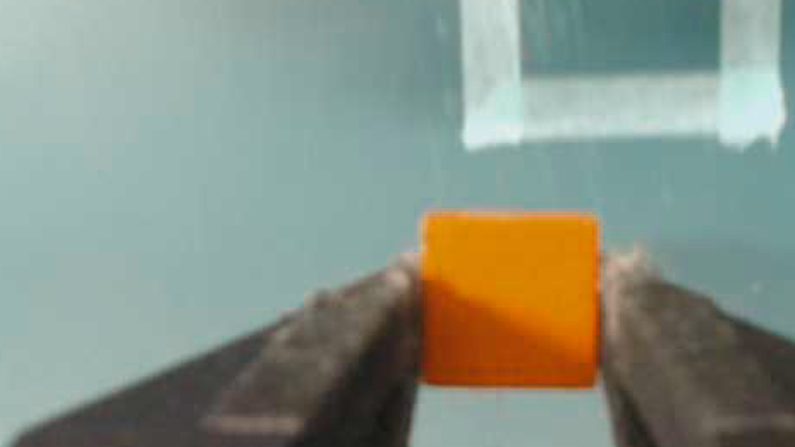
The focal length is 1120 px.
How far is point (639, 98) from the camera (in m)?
0.231
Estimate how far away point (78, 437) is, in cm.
8.8
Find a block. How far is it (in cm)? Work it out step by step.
Location: (510, 296)
Edges: (509, 214), (509, 387)
Size in pixels = 387 - 214 = 173 px
Real size ≈ 2.4 cm
Distance from the camera = focal length × real size / size in pixels = 1120 × 2.4 / 173 = 15.5 cm
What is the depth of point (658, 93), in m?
0.231
